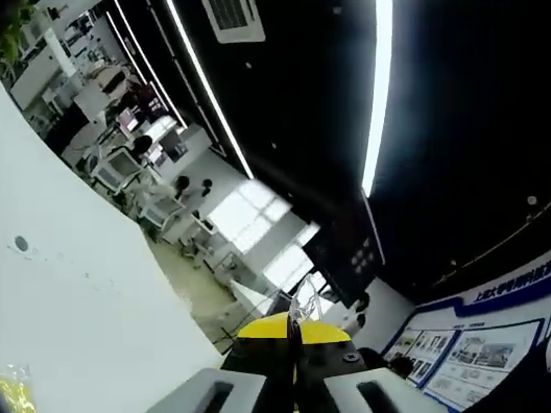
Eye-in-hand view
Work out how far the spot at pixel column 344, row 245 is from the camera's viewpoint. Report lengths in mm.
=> 884 millimeters.
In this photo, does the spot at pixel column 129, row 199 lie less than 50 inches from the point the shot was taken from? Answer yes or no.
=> No.
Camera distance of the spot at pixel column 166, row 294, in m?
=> 0.748 meters.
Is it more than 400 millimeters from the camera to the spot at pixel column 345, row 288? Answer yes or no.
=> Yes.
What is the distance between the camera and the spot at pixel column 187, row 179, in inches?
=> 113.0 inches.
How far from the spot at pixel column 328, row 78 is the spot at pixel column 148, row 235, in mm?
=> 3552 millimeters.
